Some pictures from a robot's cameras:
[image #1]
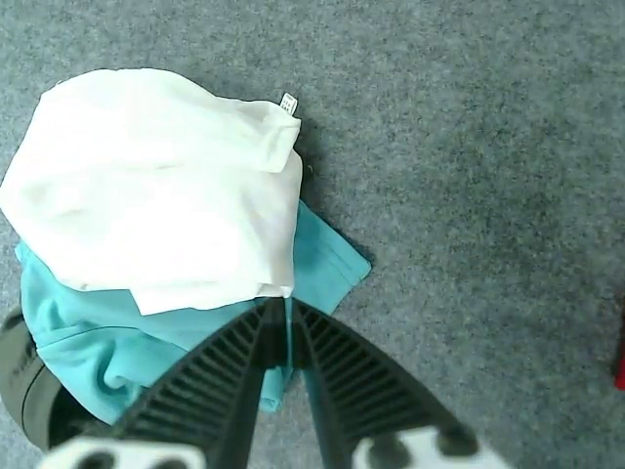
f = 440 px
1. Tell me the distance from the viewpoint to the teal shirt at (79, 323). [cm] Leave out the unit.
23.7
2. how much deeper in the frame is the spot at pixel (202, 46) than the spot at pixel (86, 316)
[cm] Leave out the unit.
3.9
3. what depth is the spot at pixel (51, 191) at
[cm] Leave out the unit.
21.8
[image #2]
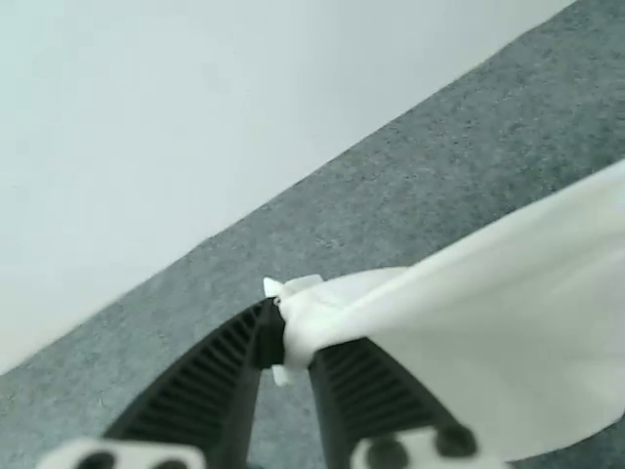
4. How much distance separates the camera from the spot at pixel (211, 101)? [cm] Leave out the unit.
42.9
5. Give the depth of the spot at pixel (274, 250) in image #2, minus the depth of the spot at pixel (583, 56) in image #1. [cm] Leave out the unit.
19.1
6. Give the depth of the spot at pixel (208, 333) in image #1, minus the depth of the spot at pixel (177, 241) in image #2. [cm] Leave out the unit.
-30.0
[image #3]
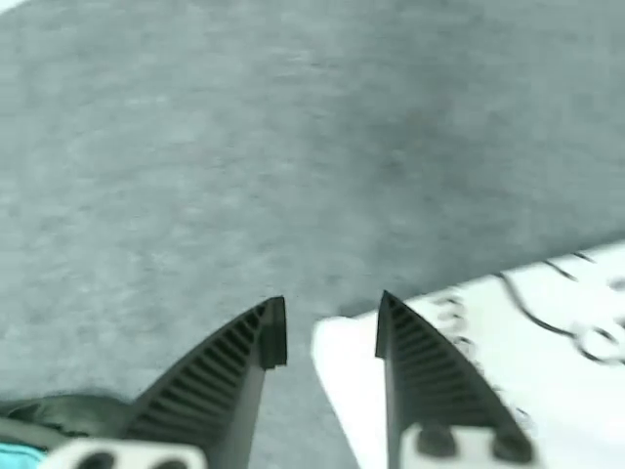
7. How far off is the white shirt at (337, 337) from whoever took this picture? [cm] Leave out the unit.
21.5
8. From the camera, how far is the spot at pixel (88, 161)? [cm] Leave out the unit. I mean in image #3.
23.6
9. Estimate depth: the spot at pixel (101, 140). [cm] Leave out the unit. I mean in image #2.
42.0
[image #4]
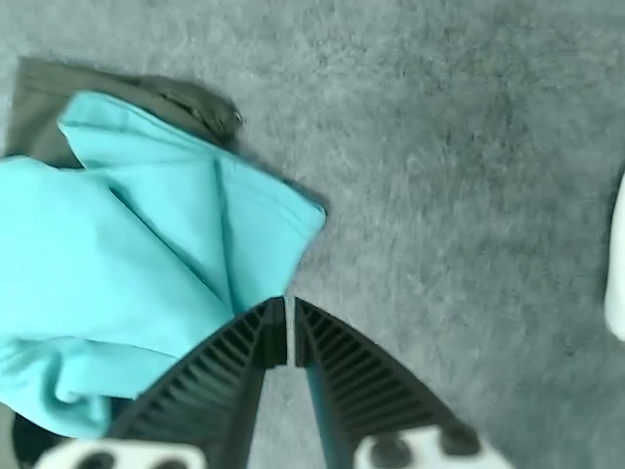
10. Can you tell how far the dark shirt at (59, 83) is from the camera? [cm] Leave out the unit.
22.0
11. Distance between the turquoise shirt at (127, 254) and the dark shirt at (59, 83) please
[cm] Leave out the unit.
9.5
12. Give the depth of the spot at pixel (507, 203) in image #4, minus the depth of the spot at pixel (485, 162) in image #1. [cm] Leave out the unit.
-3.8
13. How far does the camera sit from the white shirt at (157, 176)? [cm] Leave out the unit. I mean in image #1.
21.5
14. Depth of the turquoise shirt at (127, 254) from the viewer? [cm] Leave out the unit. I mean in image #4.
19.9
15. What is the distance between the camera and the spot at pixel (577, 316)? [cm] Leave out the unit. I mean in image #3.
20.7
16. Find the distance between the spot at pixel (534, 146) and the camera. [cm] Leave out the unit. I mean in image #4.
22.4
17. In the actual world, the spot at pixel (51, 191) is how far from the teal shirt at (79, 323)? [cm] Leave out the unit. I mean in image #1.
7.1
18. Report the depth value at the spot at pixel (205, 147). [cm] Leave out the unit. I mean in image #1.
21.9
